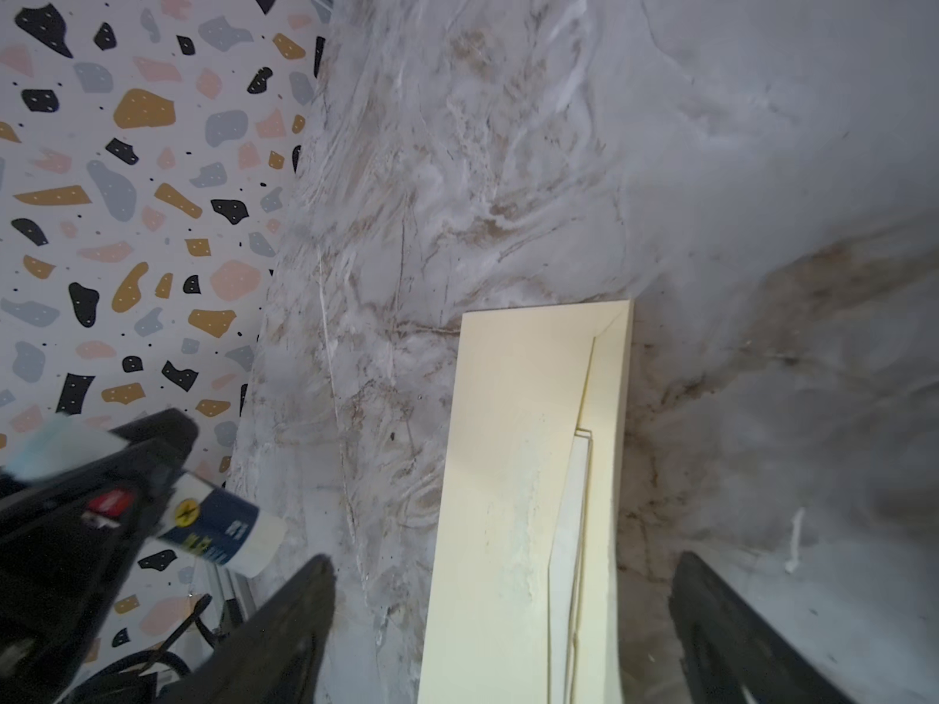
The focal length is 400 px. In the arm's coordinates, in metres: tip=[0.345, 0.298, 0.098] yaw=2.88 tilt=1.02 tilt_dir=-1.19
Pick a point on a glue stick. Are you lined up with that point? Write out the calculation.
Glue stick: pixel (218, 531)
Where the gripper would land if it went straight down: (647, 535)
Error right in the image: about -0.140 m
Error up in the image: about 0.000 m
Image right, in the arm's axes = (cos(yaw), sin(yaw)) = (cos(2.88), sin(2.88)) = (-0.966, 0.259)
Image up, in the arm's axes = (-sin(yaw), cos(yaw)) = (-0.259, -0.966)
Move = error right * image right + error up * image up = -0.140 * (-0.966, 0.259) + 0.000 * (-0.259, -0.966) = (0.135, -0.036) m
New position = tip + move = (0.345, 0.298) + (0.135, -0.036) = (0.480, 0.262) m
Distance to move = sqrt(0.135^2 + (-0.036)^2) = 0.140 m
Lined up (within 0.02 m)? 0.140 >= 0.02, so no
